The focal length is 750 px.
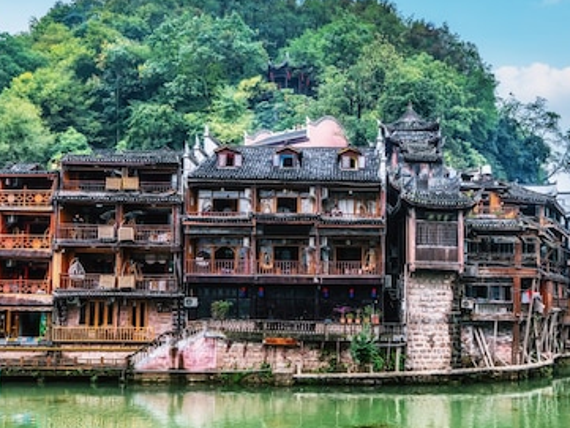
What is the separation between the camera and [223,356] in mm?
33415

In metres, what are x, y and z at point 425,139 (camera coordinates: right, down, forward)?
(7.50, -3.96, 39.71)

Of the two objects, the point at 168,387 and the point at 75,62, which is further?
the point at 75,62

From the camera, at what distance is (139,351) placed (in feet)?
112

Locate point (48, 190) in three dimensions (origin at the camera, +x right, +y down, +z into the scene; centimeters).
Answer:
(-1172, -116, 3784)

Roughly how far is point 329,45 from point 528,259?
4044 centimetres

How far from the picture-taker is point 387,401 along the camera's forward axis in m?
29.5

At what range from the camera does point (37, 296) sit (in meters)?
36.5

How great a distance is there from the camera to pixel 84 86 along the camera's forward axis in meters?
66.4

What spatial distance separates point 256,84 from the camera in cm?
6685

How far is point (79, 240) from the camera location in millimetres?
36316

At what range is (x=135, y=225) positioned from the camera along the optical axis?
37.2 metres

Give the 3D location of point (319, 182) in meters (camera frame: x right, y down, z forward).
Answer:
(1.68, -1.51, 35.93)

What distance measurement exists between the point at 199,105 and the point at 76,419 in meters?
40.1

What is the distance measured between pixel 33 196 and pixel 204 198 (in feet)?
27.9

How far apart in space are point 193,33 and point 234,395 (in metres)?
45.6

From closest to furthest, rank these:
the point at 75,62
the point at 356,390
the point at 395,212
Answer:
the point at 356,390 → the point at 395,212 → the point at 75,62

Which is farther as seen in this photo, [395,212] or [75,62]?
[75,62]

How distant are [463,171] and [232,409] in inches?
1095

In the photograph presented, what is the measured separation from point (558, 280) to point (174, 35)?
44.2 metres

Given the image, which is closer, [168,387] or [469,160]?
[168,387]

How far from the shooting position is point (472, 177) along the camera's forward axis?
44.3 m

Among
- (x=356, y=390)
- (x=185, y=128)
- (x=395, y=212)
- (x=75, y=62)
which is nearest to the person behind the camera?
(x=356, y=390)
